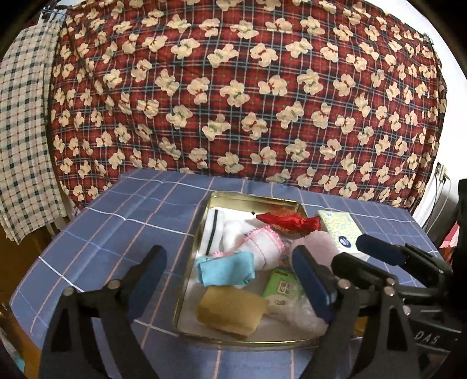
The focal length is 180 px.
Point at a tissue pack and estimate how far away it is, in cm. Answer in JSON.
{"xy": [341, 230], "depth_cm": 28.1}
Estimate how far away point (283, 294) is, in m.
0.193
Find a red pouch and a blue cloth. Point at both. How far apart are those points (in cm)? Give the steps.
Red pouch: at (288, 221), depth ≈ 28.3 cm
Blue cloth: at (224, 268), depth ≈ 17.9 cm
Difference in the image plane ≈ 11.0 cm
Depth difference = 28.3 - 17.9 = 10.4 cm
Total distance = √(difference in the image plane² + depth difference²) = √(11.0² + 10.4²) = 15.1 cm
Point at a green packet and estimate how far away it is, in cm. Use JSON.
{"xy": [280, 287], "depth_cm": 20.3}
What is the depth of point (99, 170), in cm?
56.9
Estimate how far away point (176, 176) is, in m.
0.520
